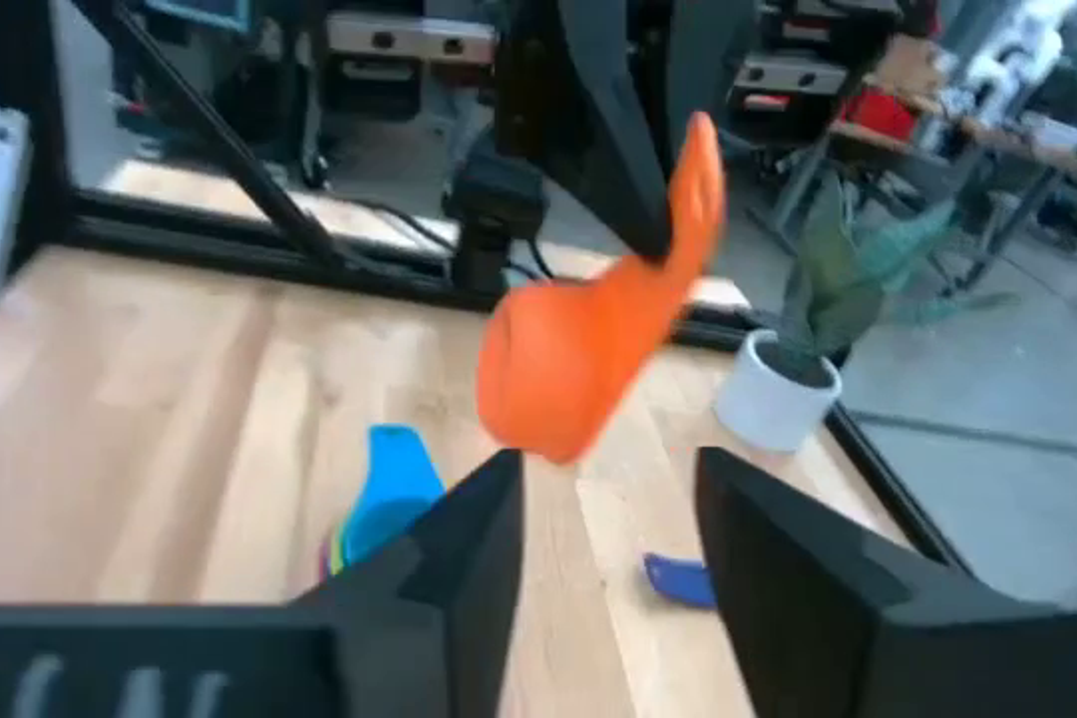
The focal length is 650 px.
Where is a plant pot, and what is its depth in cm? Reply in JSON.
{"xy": [770, 409], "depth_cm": 56.2}
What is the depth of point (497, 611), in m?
0.08
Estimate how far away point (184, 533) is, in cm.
35.8
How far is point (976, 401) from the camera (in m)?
2.71
